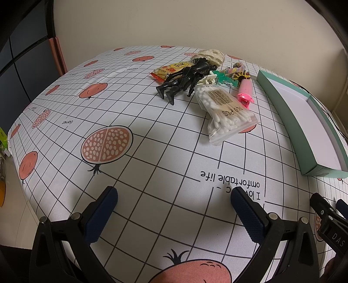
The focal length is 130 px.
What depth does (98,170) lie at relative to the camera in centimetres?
12.6

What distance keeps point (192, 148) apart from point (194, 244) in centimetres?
9.4

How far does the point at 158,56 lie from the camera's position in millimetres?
364

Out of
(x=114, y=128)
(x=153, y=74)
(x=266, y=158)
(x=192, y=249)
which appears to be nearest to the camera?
(x=192, y=249)

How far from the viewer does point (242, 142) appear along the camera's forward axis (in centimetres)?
14.8

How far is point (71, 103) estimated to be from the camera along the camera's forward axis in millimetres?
215

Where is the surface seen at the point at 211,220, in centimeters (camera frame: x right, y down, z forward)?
(3.2, 6.0, 9.8)

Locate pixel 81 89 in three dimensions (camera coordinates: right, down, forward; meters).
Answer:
(-0.228, -0.148, 0.248)

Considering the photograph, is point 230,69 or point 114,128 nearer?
point 114,128

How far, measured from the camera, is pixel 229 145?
145 mm

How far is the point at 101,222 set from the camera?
7.4cm

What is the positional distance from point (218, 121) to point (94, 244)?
0.172 meters

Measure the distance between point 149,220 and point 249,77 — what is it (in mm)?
291

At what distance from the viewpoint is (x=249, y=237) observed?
8.6 centimetres

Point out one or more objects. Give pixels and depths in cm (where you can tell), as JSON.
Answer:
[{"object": "shallow teal box", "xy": [289, 122]}, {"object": "pink comb-like clip", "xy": [245, 91], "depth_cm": 17.3}, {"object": "beige cloth", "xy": [210, 56], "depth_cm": 25.3}, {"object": "snack packet", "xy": [171, 69], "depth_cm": 21.7}]

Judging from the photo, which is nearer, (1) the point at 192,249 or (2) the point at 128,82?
(1) the point at 192,249

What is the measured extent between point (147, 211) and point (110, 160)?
6.9 centimetres

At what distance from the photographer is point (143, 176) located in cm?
12.4
